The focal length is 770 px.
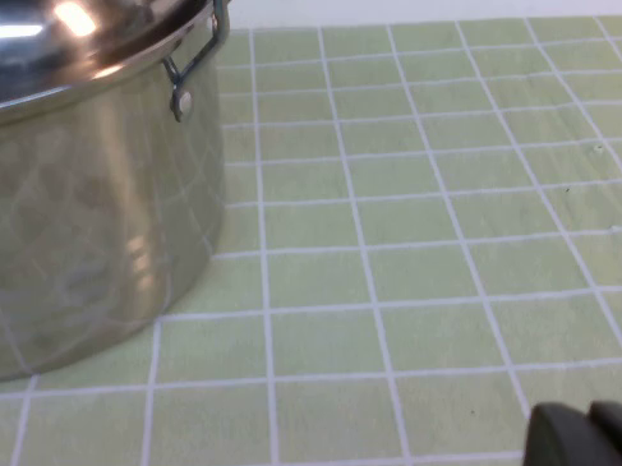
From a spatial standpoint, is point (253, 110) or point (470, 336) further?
point (253, 110)

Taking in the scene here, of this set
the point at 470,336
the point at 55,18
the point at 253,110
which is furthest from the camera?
the point at 253,110

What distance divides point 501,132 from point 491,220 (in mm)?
80

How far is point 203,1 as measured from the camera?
27.8 centimetres

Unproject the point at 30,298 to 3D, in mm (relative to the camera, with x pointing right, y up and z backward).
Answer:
(-104, -24, -282)

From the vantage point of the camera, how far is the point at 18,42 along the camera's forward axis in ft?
0.753

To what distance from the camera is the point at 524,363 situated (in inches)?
12.84

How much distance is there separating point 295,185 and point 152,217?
0.125 meters

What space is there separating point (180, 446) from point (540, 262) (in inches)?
7.47

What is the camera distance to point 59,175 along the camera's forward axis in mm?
255

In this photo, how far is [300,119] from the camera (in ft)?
1.511

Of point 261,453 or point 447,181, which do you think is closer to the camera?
point 261,453

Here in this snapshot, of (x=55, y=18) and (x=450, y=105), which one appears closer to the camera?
(x=55, y=18)

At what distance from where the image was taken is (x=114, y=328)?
0.317 meters

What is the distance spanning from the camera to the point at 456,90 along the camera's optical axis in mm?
487

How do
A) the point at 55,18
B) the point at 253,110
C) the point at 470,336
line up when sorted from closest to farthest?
1. the point at 55,18
2. the point at 470,336
3. the point at 253,110

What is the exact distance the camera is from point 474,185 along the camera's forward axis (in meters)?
0.416

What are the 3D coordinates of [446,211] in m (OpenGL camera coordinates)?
(0.069, 0.011, -0.399)

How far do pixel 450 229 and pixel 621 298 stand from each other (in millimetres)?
83

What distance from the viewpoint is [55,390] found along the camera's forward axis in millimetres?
307

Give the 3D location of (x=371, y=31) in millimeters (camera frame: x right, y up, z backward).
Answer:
(41, 140, -545)

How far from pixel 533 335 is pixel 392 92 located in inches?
7.93

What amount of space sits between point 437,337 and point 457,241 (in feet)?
0.211
